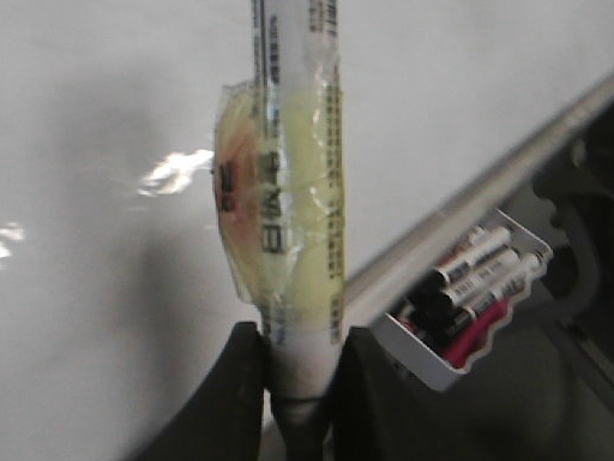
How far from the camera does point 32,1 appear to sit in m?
0.12

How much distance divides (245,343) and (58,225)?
4.8cm

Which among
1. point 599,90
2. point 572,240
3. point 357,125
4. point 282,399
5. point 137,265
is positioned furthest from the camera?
point 572,240

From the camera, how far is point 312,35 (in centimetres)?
9.1

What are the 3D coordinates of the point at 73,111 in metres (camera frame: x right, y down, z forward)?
(-0.049, -0.025, 0.124)

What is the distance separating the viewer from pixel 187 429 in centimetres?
7.9

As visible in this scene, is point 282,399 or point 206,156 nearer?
point 282,399

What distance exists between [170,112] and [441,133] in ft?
0.47

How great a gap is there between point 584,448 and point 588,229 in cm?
68.8

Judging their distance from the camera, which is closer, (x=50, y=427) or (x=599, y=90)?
(x=50, y=427)

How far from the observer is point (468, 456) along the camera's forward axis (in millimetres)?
75

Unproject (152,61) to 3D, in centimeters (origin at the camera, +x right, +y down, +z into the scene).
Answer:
(-3.6, -4.0, 13.8)

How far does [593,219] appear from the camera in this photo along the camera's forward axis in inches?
36.54

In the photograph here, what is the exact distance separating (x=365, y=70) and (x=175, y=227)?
0.10m

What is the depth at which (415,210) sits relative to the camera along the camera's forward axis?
0.23 metres

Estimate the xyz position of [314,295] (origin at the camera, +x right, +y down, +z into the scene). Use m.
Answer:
(0.001, 0.011, 0.102)

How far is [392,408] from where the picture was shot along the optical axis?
8.5 centimetres

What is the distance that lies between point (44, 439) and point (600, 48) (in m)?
0.46

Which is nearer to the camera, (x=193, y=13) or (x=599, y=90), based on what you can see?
(x=193, y=13)

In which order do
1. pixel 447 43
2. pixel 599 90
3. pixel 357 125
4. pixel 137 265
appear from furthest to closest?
pixel 599 90, pixel 447 43, pixel 357 125, pixel 137 265

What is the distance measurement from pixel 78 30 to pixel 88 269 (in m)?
0.05

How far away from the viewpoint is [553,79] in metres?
0.36

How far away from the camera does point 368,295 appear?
0.667 feet
